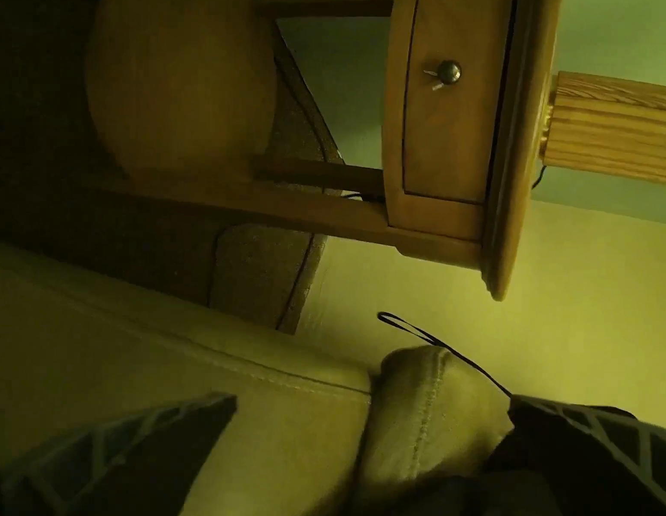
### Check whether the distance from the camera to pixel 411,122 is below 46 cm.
yes

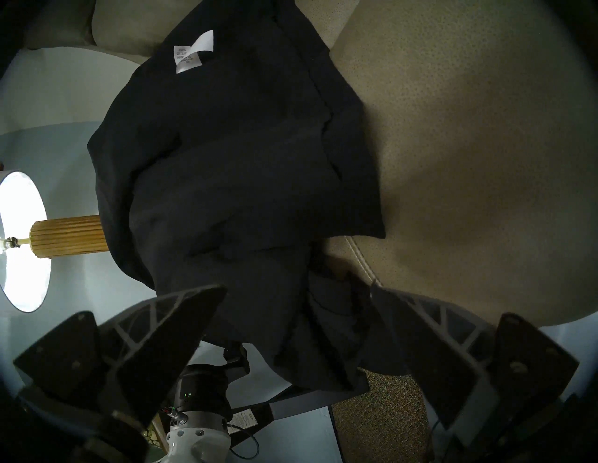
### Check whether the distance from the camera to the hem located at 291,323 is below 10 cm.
no

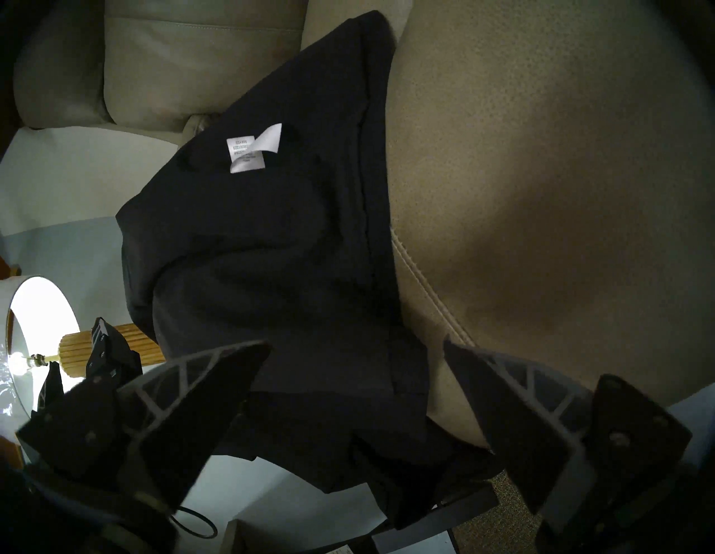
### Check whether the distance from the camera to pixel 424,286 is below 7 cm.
no

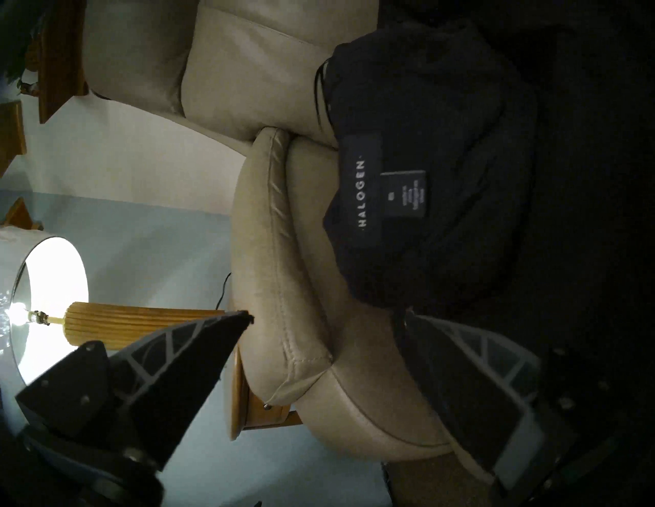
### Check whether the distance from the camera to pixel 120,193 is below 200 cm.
yes

